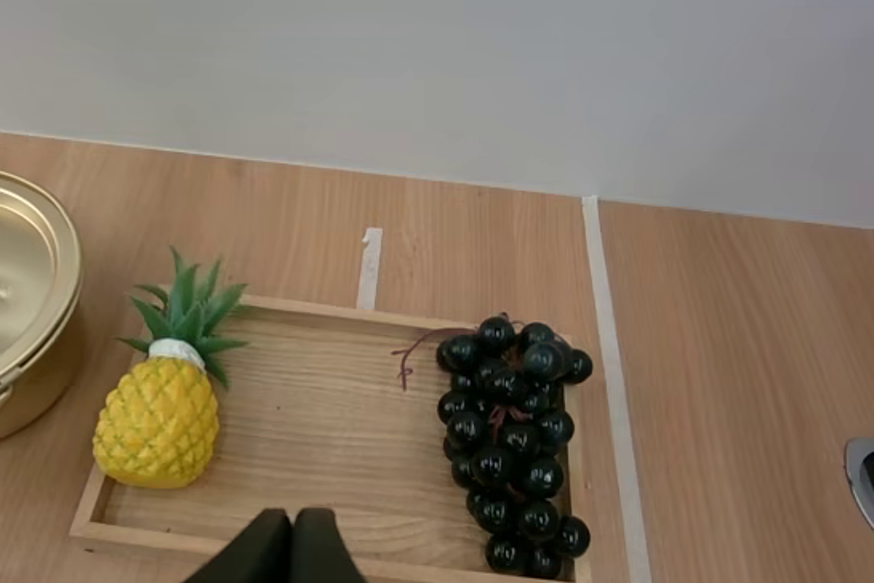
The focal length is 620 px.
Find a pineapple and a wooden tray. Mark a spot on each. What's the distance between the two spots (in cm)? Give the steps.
Pineapple: at (157, 428), depth ≈ 29.2 cm
Wooden tray: at (320, 425), depth ≈ 36.0 cm
Difference across the image ≈ 7.2 cm
Depth difference = 36.0 - 29.2 = 6.8 cm
Straight-line distance = √(difference across the image² + depth difference²) = √(7.2² + 6.8²) = 9.9 cm
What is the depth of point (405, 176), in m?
0.48
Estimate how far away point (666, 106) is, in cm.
41.0
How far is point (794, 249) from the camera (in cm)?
46.7
